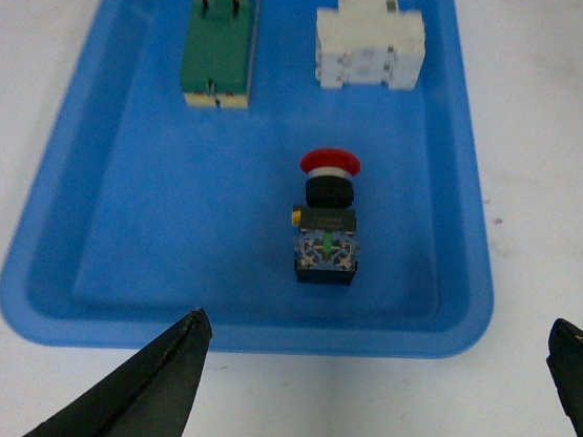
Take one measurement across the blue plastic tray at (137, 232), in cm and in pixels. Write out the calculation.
Real span ≈ 25.9 cm
Edge pixels: (42, 163), (476, 163)
Apparent span = 476 - 42 = 434 px
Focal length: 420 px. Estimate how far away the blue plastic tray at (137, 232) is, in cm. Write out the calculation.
Distance = focal length · real span / apparent span = 420 · 25.9 / 434 = 25.1 cm
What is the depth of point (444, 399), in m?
0.23
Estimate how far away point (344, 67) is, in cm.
30.1
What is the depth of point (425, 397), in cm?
23.5
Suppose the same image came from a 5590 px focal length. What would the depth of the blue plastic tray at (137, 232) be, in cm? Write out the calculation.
Distance = focal length · real span / apparent span = 5590 · 25.9 / 434 = 333.6 cm
